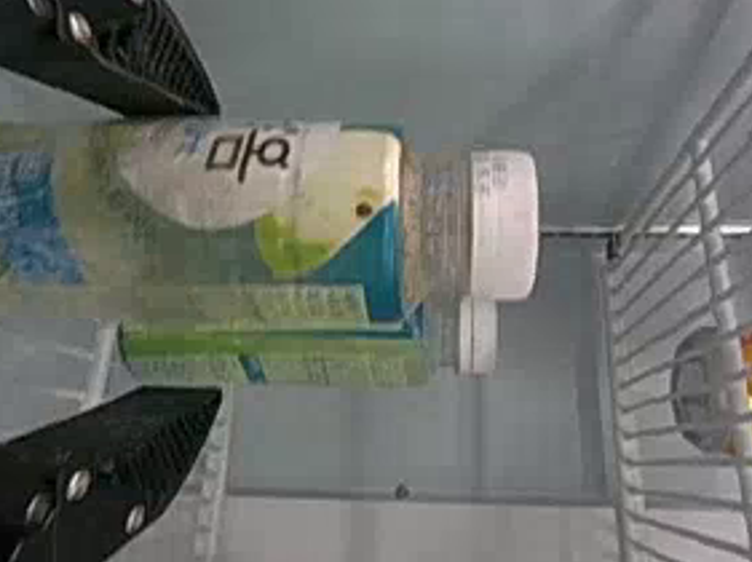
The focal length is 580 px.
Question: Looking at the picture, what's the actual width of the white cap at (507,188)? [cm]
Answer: 1.6 cm

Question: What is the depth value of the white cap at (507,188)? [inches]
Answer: 5.7 in

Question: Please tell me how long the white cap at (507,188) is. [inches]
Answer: 1.5 in

